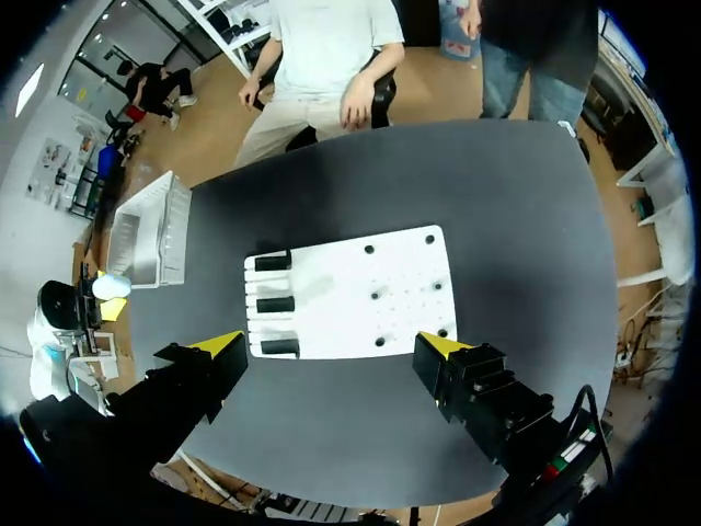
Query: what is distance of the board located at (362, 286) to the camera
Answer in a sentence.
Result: The board located at (362, 286) sits about 29.8 centimetres away.
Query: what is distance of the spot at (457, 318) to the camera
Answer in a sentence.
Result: The spot at (457, 318) sits about 26.4 centimetres away.
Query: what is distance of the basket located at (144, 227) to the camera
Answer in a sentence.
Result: The basket located at (144, 227) sits about 48.4 centimetres away.
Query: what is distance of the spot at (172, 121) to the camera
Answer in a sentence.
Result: The spot at (172, 121) sits about 177.5 centimetres away.
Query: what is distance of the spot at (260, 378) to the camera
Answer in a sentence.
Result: The spot at (260, 378) sits about 31.9 centimetres away.
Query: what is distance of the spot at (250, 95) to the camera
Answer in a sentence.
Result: The spot at (250, 95) sits about 71.3 centimetres away.
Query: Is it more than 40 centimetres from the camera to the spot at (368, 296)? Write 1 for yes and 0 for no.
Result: 0
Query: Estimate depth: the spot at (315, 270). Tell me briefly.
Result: Roughly 31.9 centimetres.
